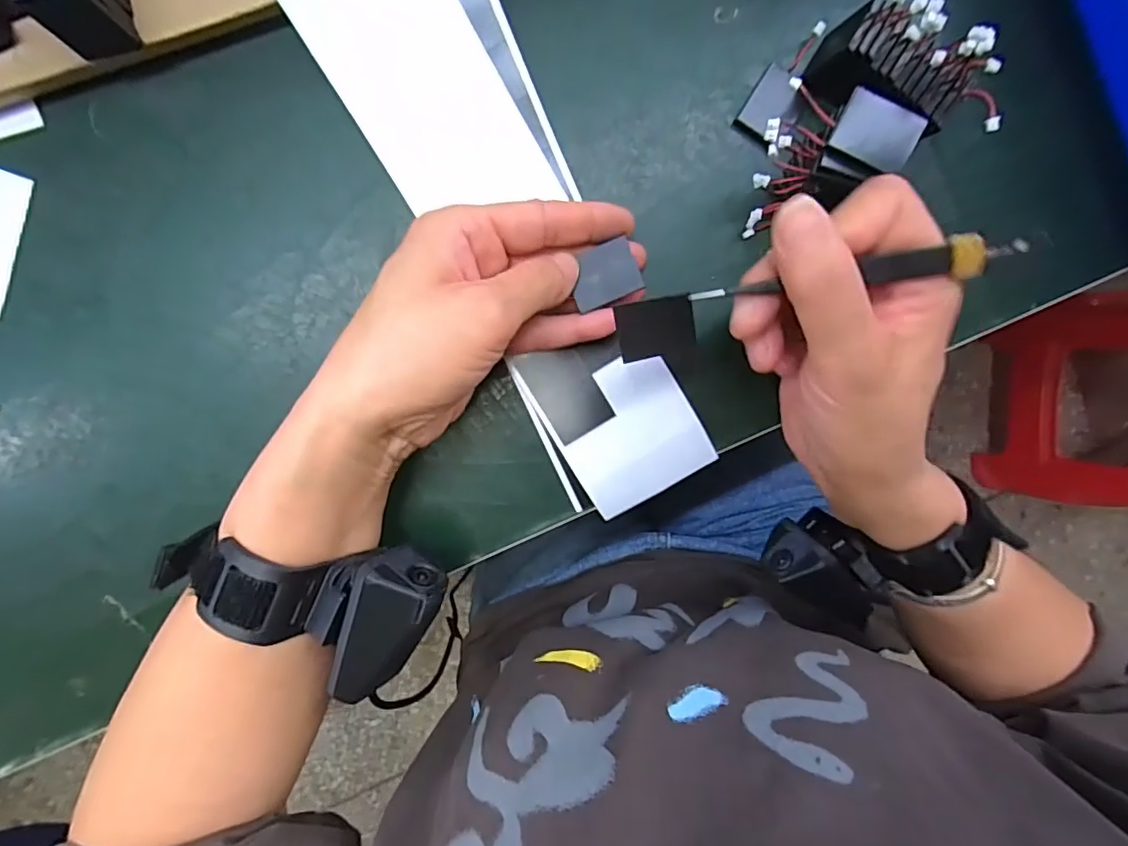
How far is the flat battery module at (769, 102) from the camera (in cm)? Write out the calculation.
Endpoints: (790, 73), (750, 134)
Physical size: about 3.4 cm
Apparent size = sqrt((790 - 750)^2 + (134 - 73)^2) = 73 px
Focal length: about 540 px
Depth = focal length * physical size / apparent size = 540 * 3.4 / 73 = 25.2 cm
